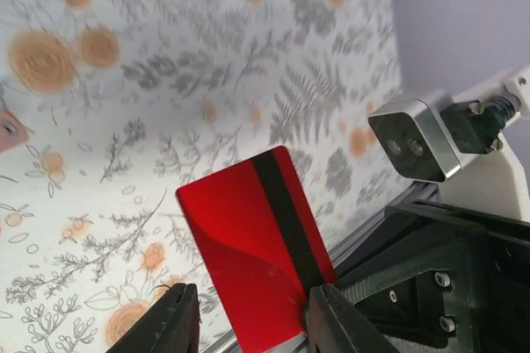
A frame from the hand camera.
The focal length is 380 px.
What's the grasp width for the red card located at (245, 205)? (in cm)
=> 5.0 cm
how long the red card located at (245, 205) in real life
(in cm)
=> 8.1 cm
